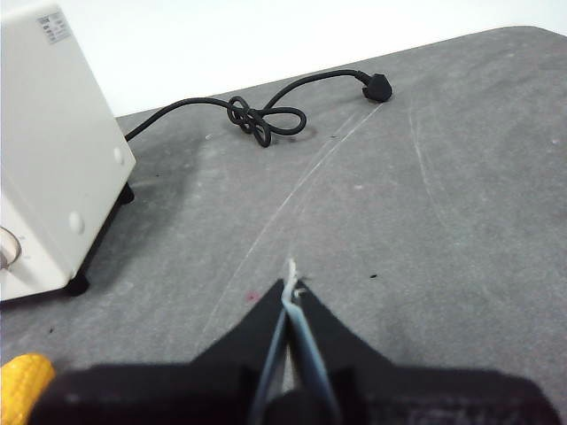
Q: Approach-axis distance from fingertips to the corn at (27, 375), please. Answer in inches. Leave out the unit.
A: 3.0
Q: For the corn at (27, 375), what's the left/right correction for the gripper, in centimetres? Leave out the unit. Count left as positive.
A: 16.0
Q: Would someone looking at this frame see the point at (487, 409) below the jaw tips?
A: yes
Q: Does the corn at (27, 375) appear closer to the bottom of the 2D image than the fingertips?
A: yes
